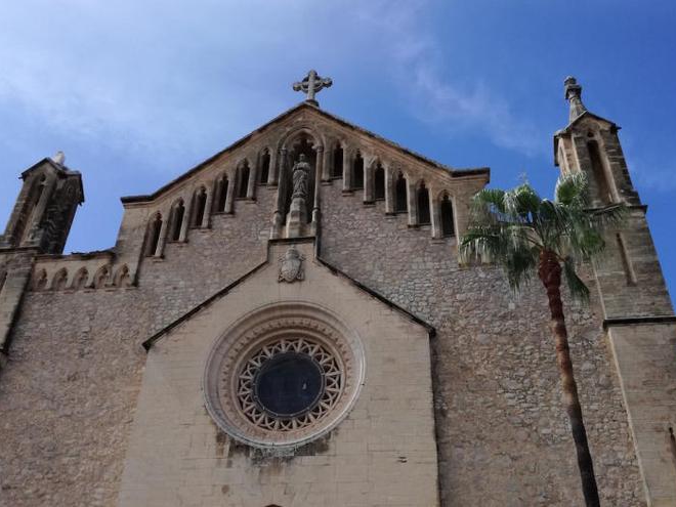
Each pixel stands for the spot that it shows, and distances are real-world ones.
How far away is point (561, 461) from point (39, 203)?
52.0 ft

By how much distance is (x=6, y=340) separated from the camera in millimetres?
18241

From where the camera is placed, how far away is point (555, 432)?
14.9m

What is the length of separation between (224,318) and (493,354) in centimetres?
623

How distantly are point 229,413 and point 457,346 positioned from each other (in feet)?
17.2

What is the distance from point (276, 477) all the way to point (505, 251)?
6.47 metres

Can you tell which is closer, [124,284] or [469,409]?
[469,409]

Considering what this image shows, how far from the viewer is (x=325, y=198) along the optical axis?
19.9 meters

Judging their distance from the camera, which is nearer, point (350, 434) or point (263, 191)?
point (350, 434)

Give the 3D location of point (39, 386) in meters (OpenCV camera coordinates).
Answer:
(-7.11, 3.17, 17.43)

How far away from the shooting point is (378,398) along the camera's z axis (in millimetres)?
15630

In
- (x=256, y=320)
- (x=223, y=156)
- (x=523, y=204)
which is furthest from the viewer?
(x=223, y=156)

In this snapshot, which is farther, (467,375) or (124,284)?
(124,284)

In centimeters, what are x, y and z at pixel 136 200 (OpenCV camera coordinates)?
(-574, -152, 2097)

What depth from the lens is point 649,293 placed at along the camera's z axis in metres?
16.4

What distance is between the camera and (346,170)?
2042cm

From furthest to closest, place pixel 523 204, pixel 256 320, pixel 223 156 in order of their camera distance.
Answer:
pixel 223 156 > pixel 256 320 > pixel 523 204

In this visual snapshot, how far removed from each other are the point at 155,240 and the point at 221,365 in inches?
192

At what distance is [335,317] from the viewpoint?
17.1 metres

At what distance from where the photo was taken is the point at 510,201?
14.8 metres

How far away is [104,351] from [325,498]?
22.1 feet

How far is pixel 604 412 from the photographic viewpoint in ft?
49.5

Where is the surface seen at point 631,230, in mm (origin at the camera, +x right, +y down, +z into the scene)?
(6862, -527, 17500)
